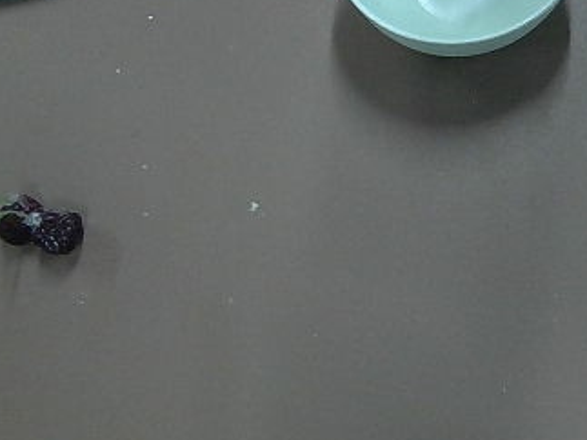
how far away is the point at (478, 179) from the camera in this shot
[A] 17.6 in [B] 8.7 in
A
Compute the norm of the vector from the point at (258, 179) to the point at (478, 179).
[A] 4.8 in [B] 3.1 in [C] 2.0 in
A
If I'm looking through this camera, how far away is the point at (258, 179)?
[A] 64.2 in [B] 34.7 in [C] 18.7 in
C
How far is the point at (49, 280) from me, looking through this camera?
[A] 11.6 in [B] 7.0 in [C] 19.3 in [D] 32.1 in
C
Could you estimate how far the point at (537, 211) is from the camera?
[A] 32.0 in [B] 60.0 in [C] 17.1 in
C
